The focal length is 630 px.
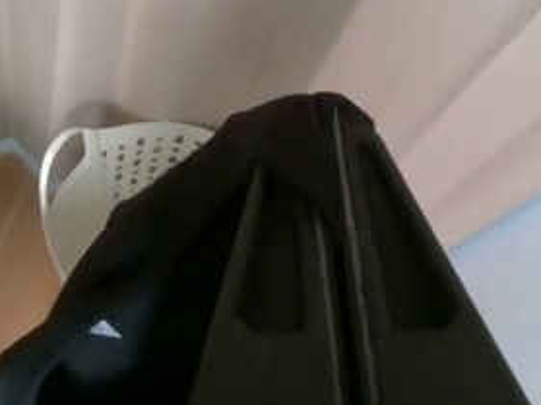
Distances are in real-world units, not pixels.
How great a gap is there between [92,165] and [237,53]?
337mm

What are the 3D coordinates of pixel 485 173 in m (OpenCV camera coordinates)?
(0.339, -0.046, 0.988)

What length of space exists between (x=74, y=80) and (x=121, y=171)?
200mm

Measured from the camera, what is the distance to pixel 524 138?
89.2 cm

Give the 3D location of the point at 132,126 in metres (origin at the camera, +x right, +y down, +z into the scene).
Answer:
(-0.231, -0.128, 1.058)

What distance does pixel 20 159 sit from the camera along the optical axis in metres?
1.338

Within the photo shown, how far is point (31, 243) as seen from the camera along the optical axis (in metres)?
1.269

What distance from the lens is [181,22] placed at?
860mm

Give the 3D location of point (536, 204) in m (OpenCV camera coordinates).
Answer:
(0.429, 0.002, 1.014)

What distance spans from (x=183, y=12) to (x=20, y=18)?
289 mm

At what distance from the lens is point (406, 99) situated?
0.881m

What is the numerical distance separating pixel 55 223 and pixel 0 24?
341 mm

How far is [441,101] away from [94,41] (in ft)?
1.676

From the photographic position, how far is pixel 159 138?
1.117 m

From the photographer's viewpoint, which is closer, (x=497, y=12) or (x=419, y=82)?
(x=497, y=12)

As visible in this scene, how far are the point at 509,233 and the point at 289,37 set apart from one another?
20.72 inches

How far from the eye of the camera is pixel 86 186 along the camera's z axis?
1062 millimetres

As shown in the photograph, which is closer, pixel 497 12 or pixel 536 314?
pixel 497 12

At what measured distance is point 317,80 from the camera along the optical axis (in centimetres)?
88.4

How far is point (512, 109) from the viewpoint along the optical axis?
839mm
